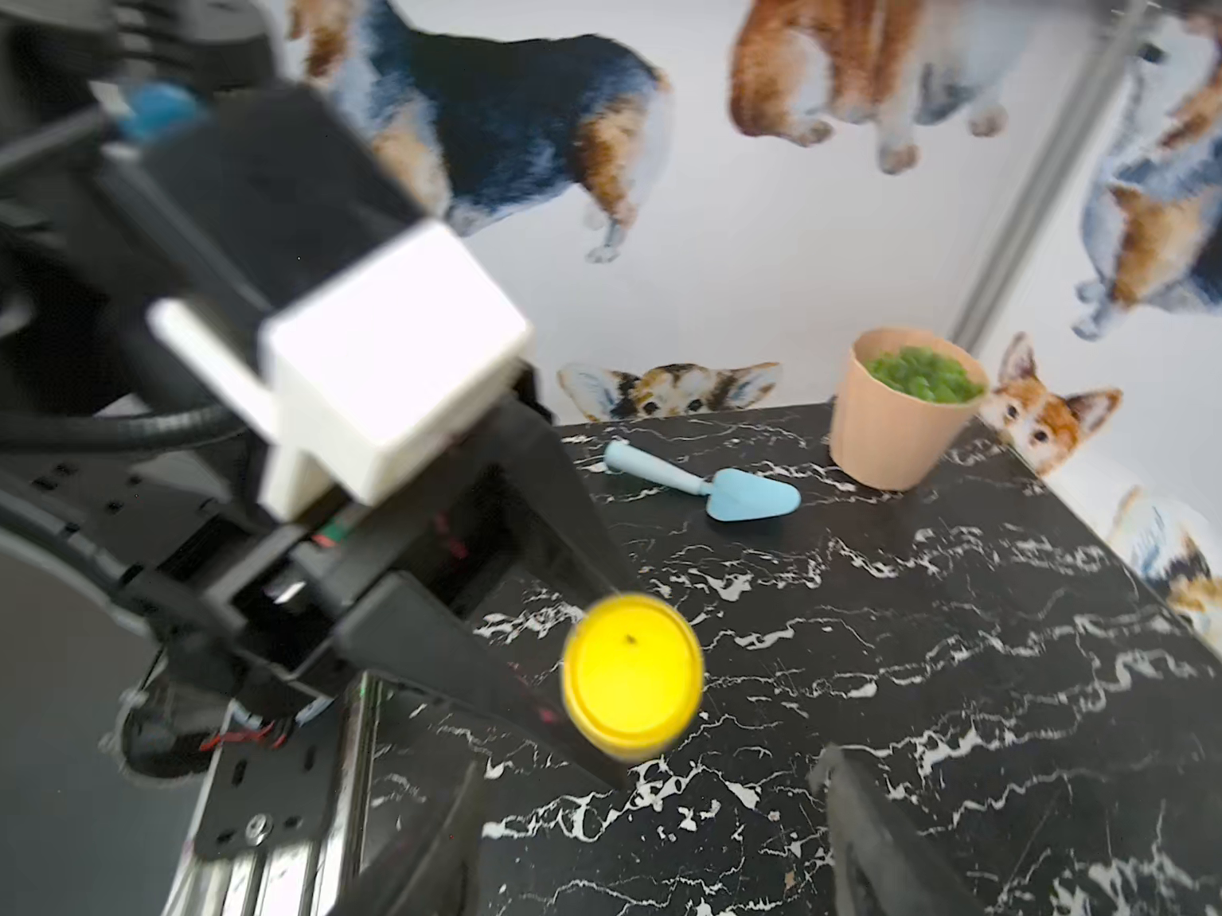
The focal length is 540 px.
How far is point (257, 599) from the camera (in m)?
0.127
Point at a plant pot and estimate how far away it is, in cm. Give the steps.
Position in the image: (893, 432)
Edge pixels: (843, 378), (953, 440)
Size in pixels = √((953 − 843)² + (440 − 378)²) = 126 px
Actual size ≈ 11.5 cm
Distance from the camera = focal length × actual size / size in pixels = 540 × 11.5 / 126 = 49.3 cm
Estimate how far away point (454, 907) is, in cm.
6.6
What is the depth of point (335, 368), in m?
0.067
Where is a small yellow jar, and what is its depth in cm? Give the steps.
Position in the image: (633, 664)
Edge pixels: (573, 631), (691, 719)
Size in pixels = √((691 − 573)² + (719 − 631)²) = 147 px
Actual size ≈ 3.3 cm
Distance from the camera = focal length × actual size / size in pixels = 540 × 3.3 / 147 = 12.1 cm
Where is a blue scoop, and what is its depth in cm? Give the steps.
Position in the image: (744, 495)
Edge pixels: (605, 463), (792, 511)
Size in pixels = √((792 − 605)² + (511 − 463)²) = 193 px
Actual size ≈ 19.1 cm
Distance from the camera = focal length × actual size / size in pixels = 540 × 19.1 / 193 = 53.4 cm
